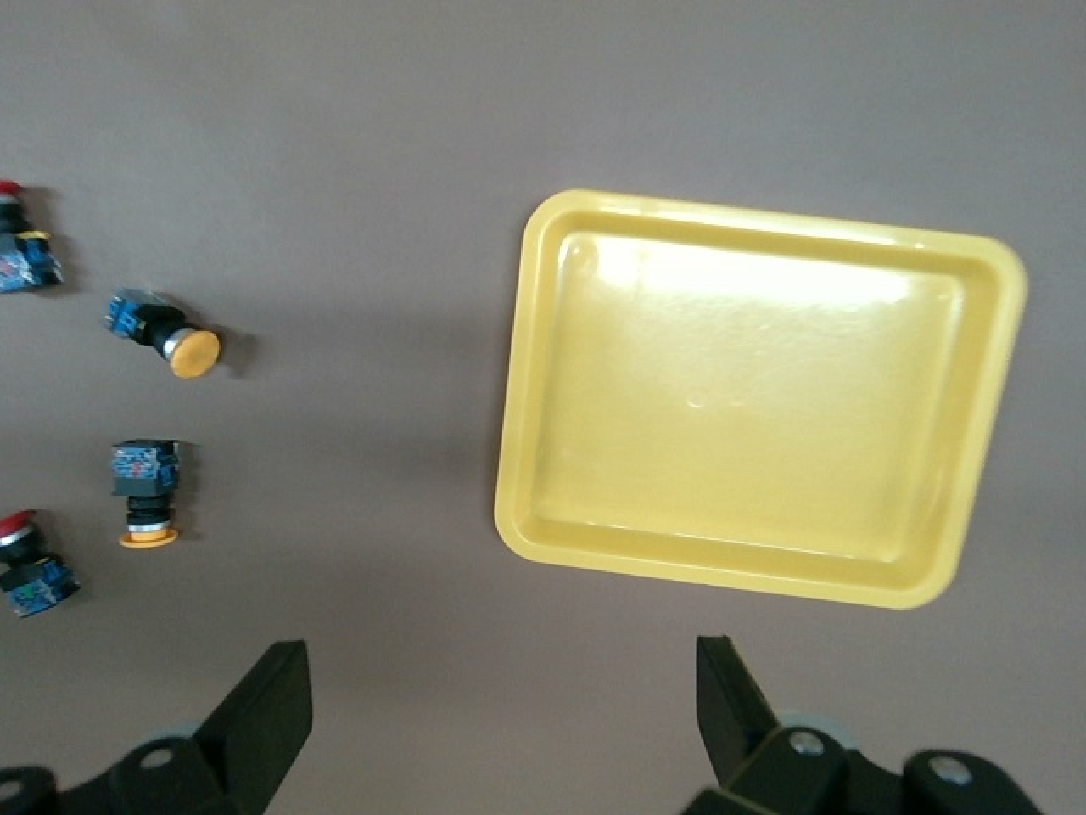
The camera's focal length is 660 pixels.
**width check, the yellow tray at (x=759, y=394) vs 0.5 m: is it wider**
no

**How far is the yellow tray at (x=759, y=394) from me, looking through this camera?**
Depth: 0.475 m.

